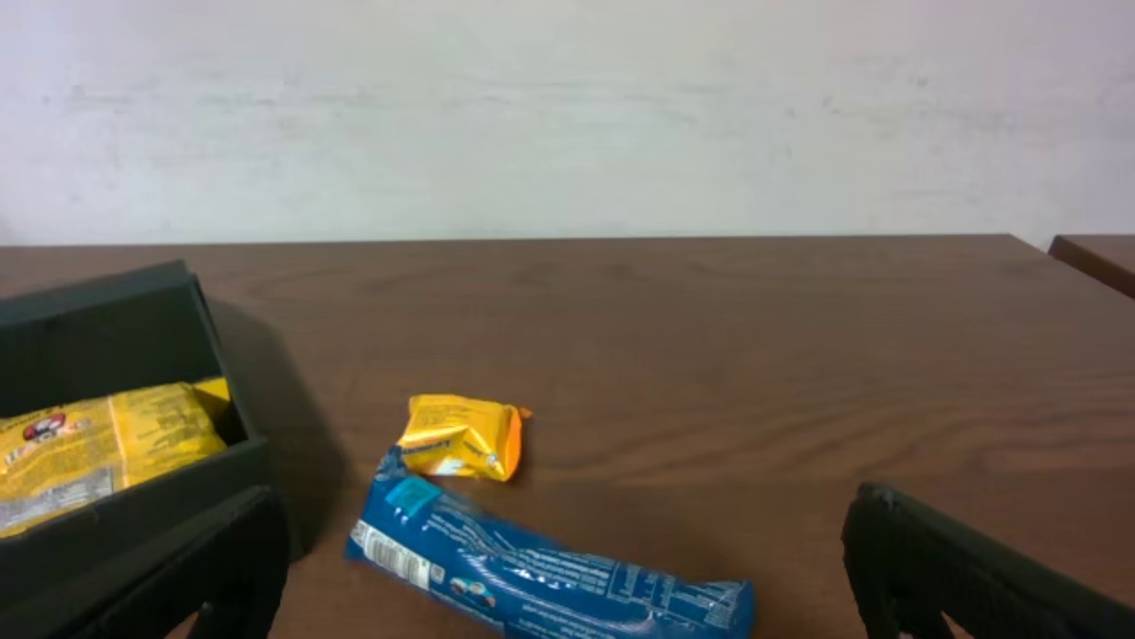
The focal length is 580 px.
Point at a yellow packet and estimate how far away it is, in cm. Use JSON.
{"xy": [458, 442], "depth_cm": 30.8}
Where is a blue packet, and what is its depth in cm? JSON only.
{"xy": [541, 591], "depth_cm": 22.2}
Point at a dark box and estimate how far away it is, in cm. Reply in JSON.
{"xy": [103, 336], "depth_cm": 32.8}
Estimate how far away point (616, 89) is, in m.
0.547
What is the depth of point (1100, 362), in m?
0.416
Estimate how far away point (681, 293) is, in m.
0.506
